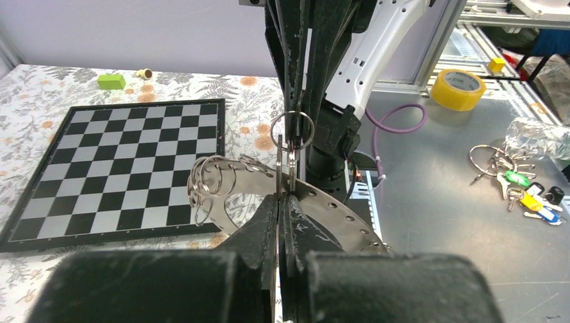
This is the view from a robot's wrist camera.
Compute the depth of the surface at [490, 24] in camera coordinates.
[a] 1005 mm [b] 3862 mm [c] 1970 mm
[a]

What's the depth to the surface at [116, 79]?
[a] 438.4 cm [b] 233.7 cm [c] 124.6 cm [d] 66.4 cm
[d]

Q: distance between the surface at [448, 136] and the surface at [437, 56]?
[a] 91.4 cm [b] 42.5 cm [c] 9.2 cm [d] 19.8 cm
[d]

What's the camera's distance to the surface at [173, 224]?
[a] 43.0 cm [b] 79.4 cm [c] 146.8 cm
[a]

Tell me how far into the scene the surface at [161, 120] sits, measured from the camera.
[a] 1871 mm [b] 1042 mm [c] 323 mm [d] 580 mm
[d]

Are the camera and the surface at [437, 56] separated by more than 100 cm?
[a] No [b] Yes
[a]

